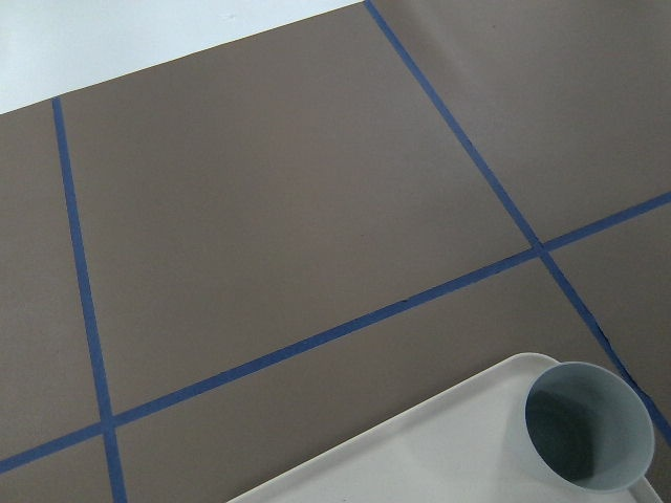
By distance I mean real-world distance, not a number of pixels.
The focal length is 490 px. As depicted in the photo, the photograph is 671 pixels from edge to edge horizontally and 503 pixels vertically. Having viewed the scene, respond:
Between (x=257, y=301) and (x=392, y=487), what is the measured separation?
0.619ft

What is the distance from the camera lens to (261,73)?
1.874 feet

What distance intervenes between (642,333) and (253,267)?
1.113ft

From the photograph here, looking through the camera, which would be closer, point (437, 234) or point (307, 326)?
point (307, 326)

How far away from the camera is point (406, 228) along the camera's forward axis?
46.4 centimetres

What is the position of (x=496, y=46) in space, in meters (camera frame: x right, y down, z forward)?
(0.188, -0.244, 0.571)

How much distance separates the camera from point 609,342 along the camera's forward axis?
40.2 cm

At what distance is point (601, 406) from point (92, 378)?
395 millimetres

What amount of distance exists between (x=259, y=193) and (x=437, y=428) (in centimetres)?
27.6

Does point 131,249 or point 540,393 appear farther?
point 131,249

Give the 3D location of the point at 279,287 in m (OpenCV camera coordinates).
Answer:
(-0.051, 0.030, 0.442)

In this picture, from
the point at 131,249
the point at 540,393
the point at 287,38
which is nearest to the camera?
the point at 540,393

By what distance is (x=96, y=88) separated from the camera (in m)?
0.574

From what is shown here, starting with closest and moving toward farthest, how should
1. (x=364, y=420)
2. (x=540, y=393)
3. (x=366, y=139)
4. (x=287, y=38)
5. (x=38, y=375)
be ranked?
(x=540, y=393)
(x=364, y=420)
(x=38, y=375)
(x=366, y=139)
(x=287, y=38)

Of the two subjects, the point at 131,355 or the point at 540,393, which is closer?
the point at 540,393

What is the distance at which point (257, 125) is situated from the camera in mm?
535

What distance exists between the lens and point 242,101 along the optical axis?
552mm

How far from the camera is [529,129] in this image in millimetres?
511

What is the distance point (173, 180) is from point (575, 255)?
0.397 metres

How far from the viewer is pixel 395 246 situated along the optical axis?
1.494ft

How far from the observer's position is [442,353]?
40.6cm

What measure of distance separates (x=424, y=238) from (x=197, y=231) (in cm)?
21.8

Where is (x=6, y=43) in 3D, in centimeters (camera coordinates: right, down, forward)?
(-52.8, -33.8, 77.6)
